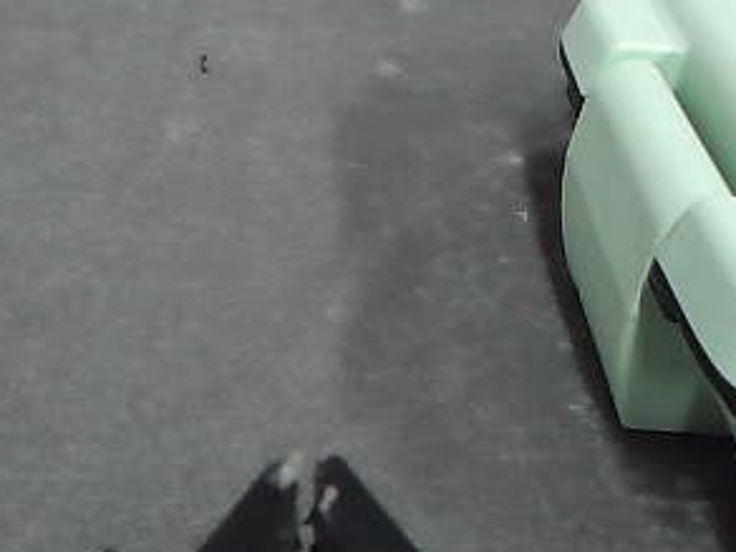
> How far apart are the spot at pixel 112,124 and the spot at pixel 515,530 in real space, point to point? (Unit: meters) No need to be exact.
The distance is about 0.21 m.
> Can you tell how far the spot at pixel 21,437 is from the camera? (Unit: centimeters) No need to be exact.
About 28 cm from the camera.
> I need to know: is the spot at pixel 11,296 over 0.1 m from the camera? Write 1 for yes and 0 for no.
1
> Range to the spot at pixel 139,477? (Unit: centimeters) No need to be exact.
It's about 27 cm away.
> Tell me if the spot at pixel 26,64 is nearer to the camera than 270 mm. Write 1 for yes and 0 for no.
0
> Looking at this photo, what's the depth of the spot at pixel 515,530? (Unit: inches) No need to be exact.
Roughly 11 in from the viewpoint.
